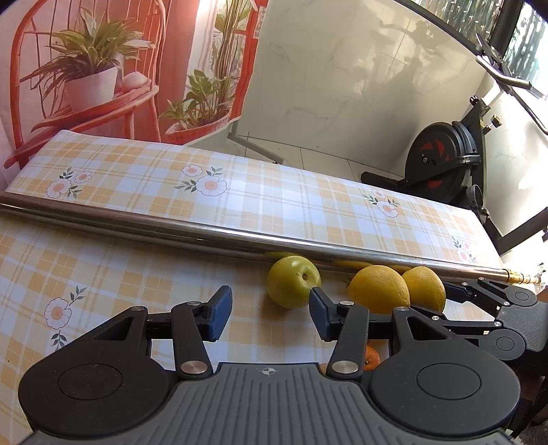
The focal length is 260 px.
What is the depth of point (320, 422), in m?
0.042
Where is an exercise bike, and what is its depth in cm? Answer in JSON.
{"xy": [446, 156], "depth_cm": 96.1}
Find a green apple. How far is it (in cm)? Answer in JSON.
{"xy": [291, 277], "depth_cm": 20.7}
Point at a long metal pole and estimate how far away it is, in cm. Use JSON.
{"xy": [198, 237], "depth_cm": 23.3}
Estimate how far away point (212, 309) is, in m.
0.104
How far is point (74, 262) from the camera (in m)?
0.199
